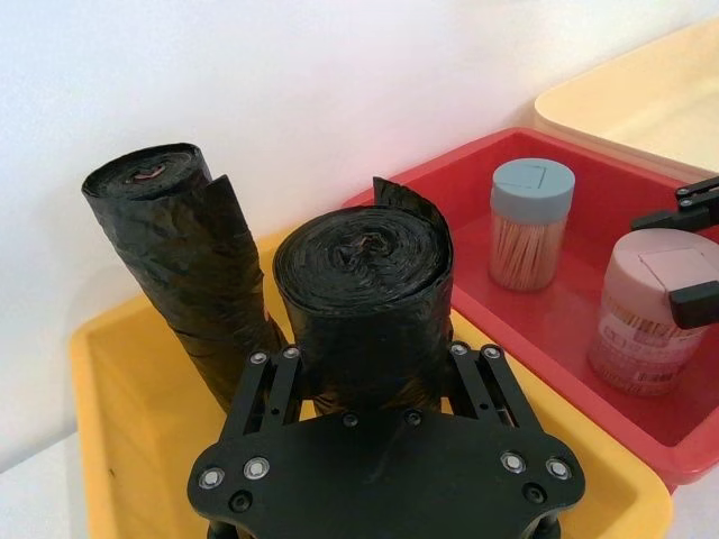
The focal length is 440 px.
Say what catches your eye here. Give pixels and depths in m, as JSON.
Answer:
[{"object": "garbage bag", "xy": [366, 293], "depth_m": 0.115}]

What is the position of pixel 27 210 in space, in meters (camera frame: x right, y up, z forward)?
(-0.165, 0.030, 0.218)

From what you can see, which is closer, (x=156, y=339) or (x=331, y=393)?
(x=331, y=393)

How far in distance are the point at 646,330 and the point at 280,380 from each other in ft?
0.570

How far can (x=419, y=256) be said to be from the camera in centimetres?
12.3

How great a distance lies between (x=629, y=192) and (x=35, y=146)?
1.139 feet

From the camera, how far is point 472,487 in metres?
0.097

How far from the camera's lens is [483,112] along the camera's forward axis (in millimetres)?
375

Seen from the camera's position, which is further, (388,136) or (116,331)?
(388,136)

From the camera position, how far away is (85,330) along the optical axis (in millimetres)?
254

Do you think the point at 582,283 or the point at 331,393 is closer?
the point at 331,393

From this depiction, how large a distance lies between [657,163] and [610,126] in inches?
7.96

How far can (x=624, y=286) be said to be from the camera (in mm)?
206

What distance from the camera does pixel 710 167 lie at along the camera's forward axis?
16.13 inches

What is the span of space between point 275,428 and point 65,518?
0.213 m

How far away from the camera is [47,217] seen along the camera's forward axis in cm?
22.5

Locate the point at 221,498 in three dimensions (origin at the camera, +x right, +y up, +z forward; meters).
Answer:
(-0.030, -0.051, 0.098)

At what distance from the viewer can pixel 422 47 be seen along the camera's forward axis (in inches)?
12.21
